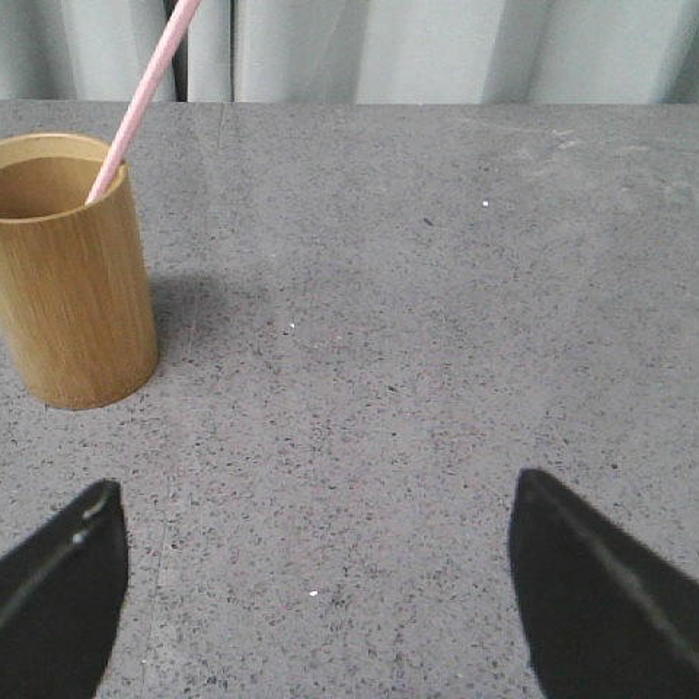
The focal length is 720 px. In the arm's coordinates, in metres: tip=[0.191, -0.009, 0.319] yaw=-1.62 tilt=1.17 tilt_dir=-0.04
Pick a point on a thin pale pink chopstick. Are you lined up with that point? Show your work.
Thin pale pink chopstick: pixel (136, 105)
Spot straight below the gripper: below the picture
Offset right in the picture ≈ -0.088 m
Offset up in the picture ≈ 0.249 m
Picture right, in the arm's axes = (cos(yaw), sin(yaw)) = (cos(-1.62), sin(-1.62)) = (-0.049, -0.999)
Picture up, in the arm's axes = (-sin(yaw), cos(yaw)) = (0.999, -0.049)
Move = offset right × picture right + offset up × picture up = -0.088 × (-0.049, -0.999) + 0.249 × (0.999, -0.049) = (0.253, 0.076) m
Goal = tip + move = (0.191, -0.009) + (0.253, 0.076) = (0.444, 0.067) m
Length of the move = √(0.253² + 0.076²) = 0.264 m
Lined up (within 0.02 m)? 0.264 ≥ 0.02, so no
